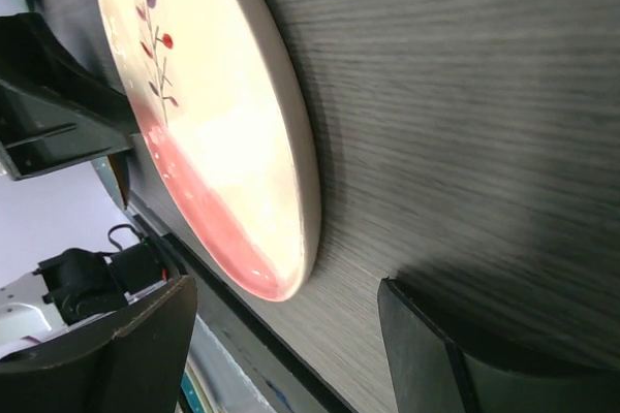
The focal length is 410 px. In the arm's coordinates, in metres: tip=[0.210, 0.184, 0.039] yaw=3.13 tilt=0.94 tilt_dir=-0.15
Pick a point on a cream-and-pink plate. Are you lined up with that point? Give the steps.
Cream-and-pink plate: pixel (202, 58)
Going straight down, the gripper lands at: (350, 249)
Offset right in the picture ~ -0.095 m
Offset up in the picture ~ 0.050 m
Picture right, in the arm's axes = (cos(yaw), sin(yaw)) = (cos(3.13), sin(3.13)) = (-1.000, 0.012)
Picture up, in the arm's axes = (-sin(yaw), cos(yaw)) = (-0.012, -1.000)
Move = offset right * picture right + offset up * picture up = -0.095 * (-1.000, 0.012) + 0.050 * (-0.012, -1.000) = (0.094, -0.051) m
Goal = tip + move = (0.210, 0.184) + (0.094, -0.051) = (0.304, 0.133) m
Length of the move = sqrt(0.094**2 + (-0.051)**2) = 0.107 m
Lined up (within 0.02 m)? 0.107 >= 0.02, so no
